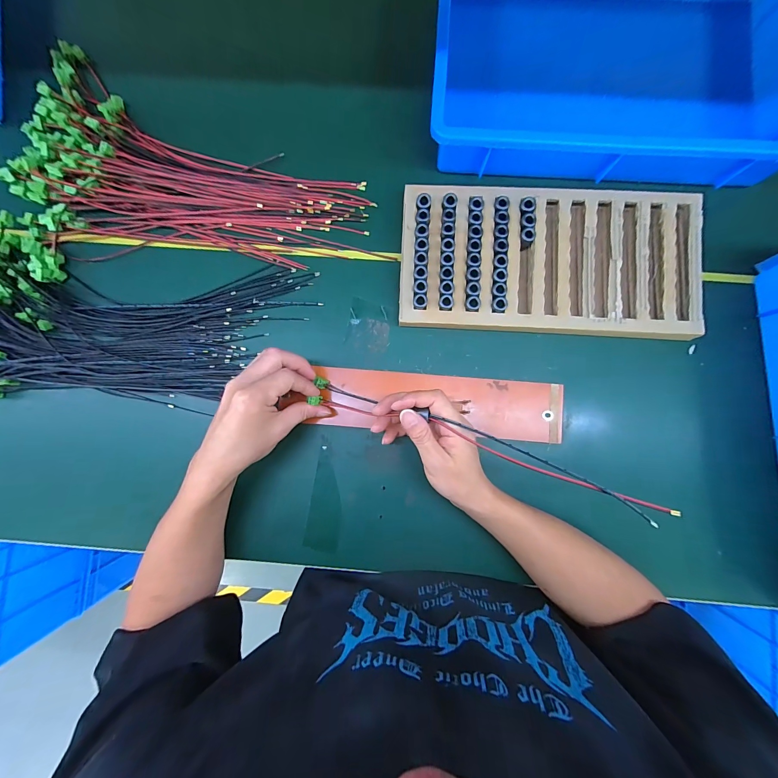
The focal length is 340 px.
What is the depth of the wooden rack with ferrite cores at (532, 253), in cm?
41.3
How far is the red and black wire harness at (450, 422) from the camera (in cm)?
34.6
